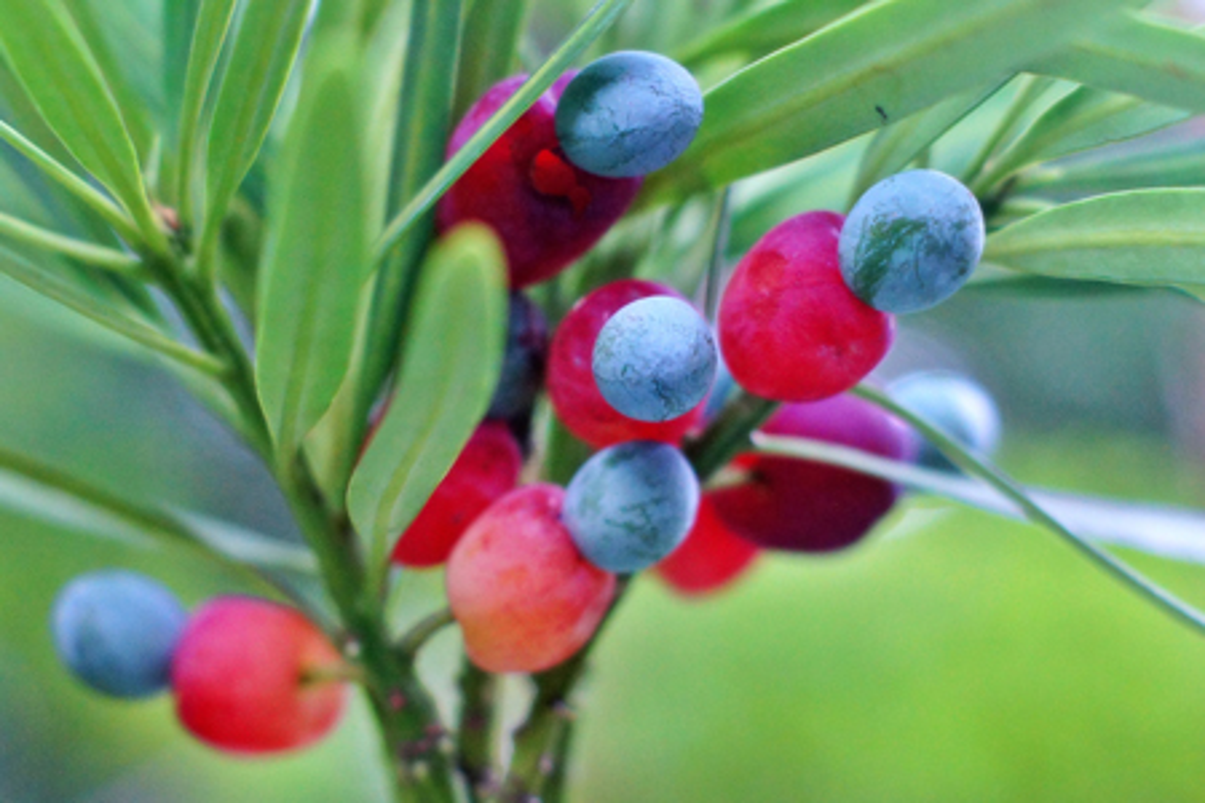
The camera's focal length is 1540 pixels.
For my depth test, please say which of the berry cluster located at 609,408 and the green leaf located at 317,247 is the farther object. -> berry cluster
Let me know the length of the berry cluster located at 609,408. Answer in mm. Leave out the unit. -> 74
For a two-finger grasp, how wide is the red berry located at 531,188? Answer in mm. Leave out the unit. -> 13
